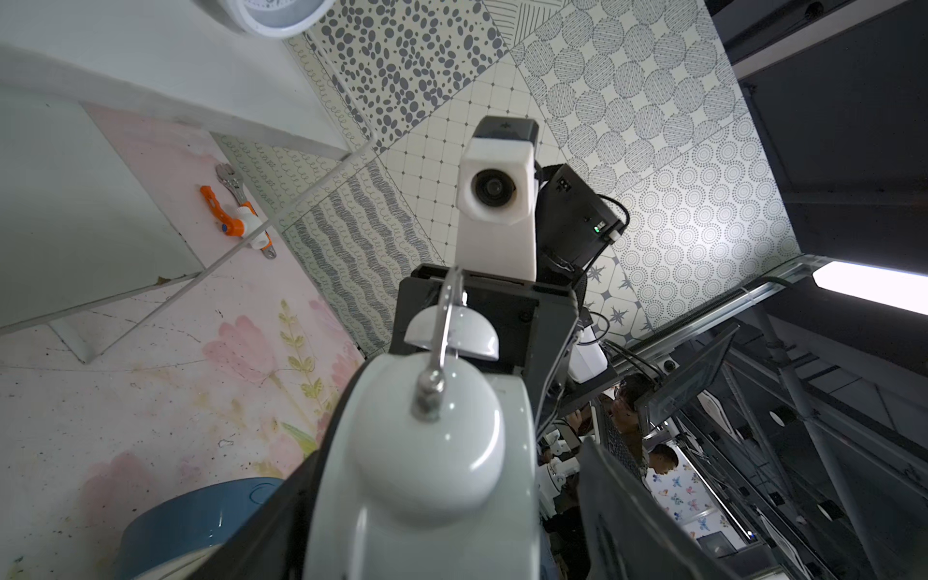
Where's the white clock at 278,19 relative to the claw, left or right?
left
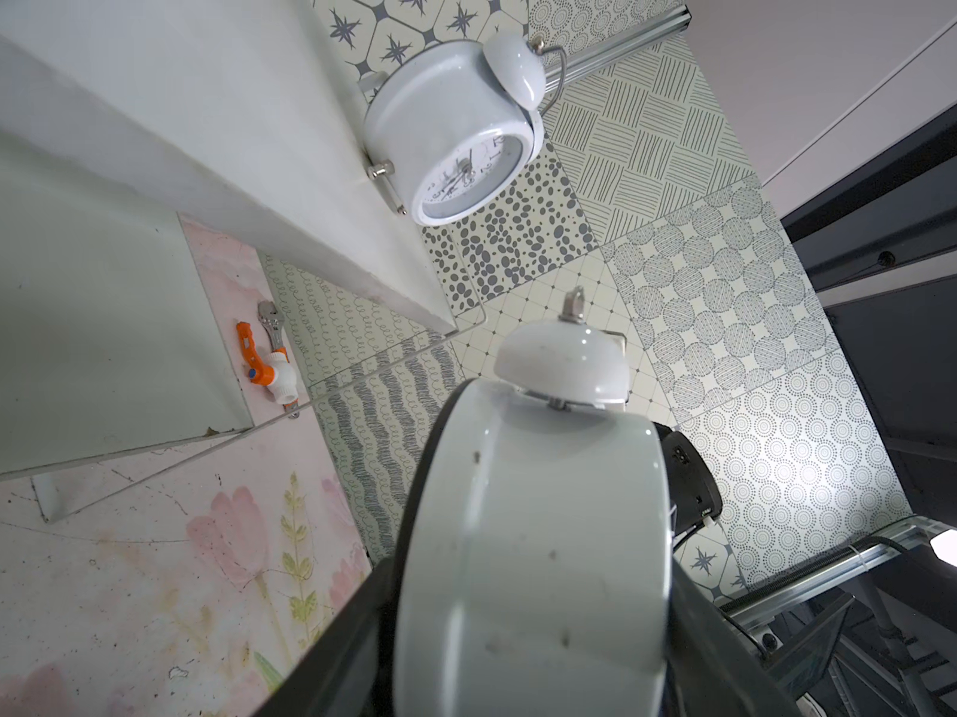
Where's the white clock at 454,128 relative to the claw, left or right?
left
